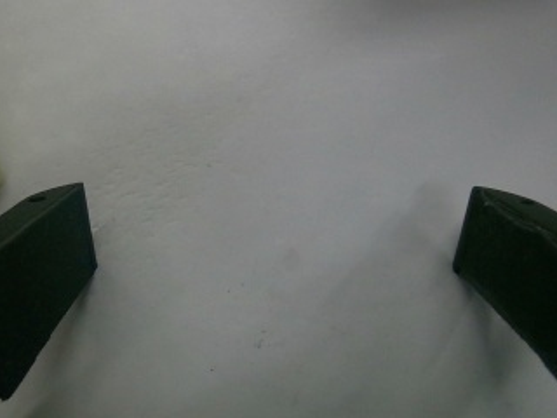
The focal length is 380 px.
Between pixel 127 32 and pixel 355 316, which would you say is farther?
pixel 127 32

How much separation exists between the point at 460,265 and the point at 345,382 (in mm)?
42

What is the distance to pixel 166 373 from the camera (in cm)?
8.5

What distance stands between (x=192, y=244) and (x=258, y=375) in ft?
0.118

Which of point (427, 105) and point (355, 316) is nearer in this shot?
point (355, 316)

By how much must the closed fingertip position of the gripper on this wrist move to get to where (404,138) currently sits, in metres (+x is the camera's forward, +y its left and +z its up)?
(0.006, -0.037, 0.024)

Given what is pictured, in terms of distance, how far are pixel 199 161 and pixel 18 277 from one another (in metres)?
0.059

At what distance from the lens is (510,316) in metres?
0.075

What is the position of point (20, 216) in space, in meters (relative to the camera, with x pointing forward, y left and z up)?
(0.067, 0.048, -0.001)

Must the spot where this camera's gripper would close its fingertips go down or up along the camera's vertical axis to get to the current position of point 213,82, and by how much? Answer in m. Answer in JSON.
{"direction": "up", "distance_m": 0.043}

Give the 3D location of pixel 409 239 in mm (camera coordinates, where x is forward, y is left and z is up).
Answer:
(104, -35, -8)

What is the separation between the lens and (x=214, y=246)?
0.324ft

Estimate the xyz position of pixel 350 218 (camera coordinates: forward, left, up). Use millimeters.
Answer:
(105, -20, -3)

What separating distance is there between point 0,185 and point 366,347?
0.350 feet

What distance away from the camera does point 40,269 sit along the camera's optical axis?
0.216 ft

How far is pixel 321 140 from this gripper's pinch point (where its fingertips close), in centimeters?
2.6

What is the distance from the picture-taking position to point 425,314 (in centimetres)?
9.6

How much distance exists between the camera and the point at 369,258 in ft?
0.332

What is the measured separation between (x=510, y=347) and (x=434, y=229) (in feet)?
0.109

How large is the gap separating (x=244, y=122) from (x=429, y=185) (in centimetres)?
5.7

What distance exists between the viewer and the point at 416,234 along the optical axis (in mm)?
105

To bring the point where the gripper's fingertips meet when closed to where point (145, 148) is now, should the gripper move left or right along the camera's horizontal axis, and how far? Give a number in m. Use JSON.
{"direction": "left", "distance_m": 0.041}

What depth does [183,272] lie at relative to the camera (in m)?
0.095

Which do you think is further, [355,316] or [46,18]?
[46,18]

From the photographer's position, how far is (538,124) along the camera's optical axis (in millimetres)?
126
